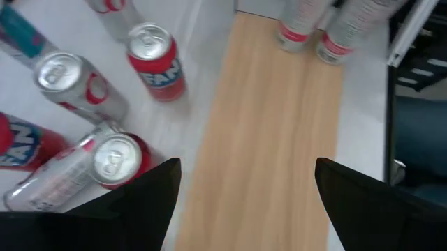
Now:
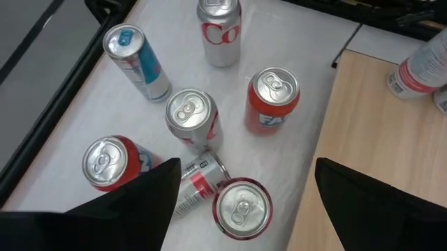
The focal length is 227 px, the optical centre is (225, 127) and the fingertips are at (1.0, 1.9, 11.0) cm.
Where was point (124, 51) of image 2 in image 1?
out of view
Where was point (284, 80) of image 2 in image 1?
[157, 36]
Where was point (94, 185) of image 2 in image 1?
out of view
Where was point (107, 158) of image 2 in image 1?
out of view
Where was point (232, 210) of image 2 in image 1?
[104, 162]
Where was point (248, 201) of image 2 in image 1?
[120, 152]
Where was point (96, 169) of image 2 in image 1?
out of view
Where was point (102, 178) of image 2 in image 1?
out of view
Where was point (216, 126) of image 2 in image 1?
[102, 91]
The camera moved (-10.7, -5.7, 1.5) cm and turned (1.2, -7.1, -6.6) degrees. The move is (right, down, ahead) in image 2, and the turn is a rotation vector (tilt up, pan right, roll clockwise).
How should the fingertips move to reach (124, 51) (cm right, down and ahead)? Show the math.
Match in image 1: out of view, so can't triangulate
Estimated depth ≈ 28.1 cm
Right of the camera ≈ -12.6 cm
Down from the camera ≈ -9.6 cm
From the fingertips = (right, down, depth) - fingertips = (-12.6, -9.6, 28.1) - (1.0, 1.9, 11.0) = (-13.6, -11.5, 17.1) cm
Between the fingers? no
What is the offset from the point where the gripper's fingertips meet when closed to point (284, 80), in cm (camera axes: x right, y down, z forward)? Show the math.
Match in image 1: (157, 36)
Lens distortion: small
With the camera's turn undone = (157, 36) rotated by (-1.2, 7.1, 6.6) degrees = (197, 38)
Shift in x = 197 - 284 = -87 px
Pixels from centre = 197 - 225 = -28 px
Depth = (focal length · move right - pixels from centre · move ahead) / shift = (227 · (-10.7) - (-28) · 1.5) / (-87) = (-2428.9 - (-42)) / (-87) = -2386.9 / (-87) = 27.4 cm
Right of the camera = (x - centre x) · depth / focal length = (284 - 225) · 27.4 / 227 = 7.1 cm
Down from the camera = (y - centre y) · depth / focal length = (80 - 127) · 27.4 / 227 = -5.7 cm
From the fingertips = (right, down, depth) - fingertips = (7.1, -5.7, 27.4) - (1.0, 1.9, 11.0) = (6.1, -7.6, 16.4) cm
Between the fingers? no
